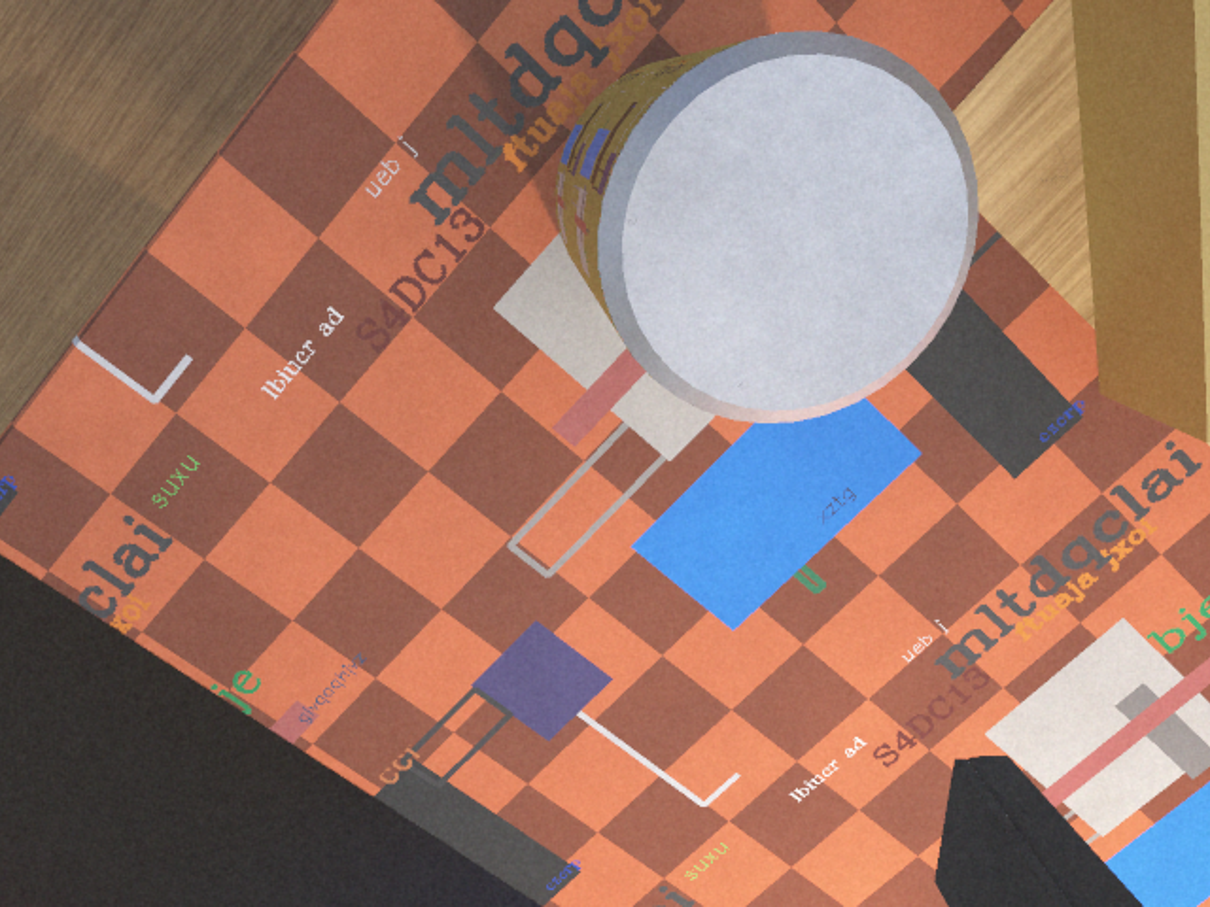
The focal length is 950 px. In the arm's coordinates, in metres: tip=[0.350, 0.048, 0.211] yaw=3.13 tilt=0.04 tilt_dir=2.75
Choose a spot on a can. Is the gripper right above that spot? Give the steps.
Can: pixel (772, 220)
Where the gripper would land: (455, 316)
Gap right in the image: about 0.063 m
Gap up in the image: about 0.041 m
Image right, in the arm's axes = (cos(yaw), sin(yaw)) = (cos(3.13), sin(3.13)) = (-1.000, 0.012)
Image up, in the arm's axes = (-sin(yaw), cos(yaw)) = (-0.012, -1.000)
Move = gap right * image right + gap up * image up = 0.063 * (-1.000, 0.012) + 0.041 * (-0.012, -1.000) = (-0.063, -0.040) m
Target = tip + move = (0.350, 0.048) + (-0.063, -0.040) = (0.287, 0.008) m
Distance to move = sqrt((-0.063)^2 + (-0.040)^2) = 0.075 m
Lined up (within 0.02 m)? 0.075 >= 0.02, so no
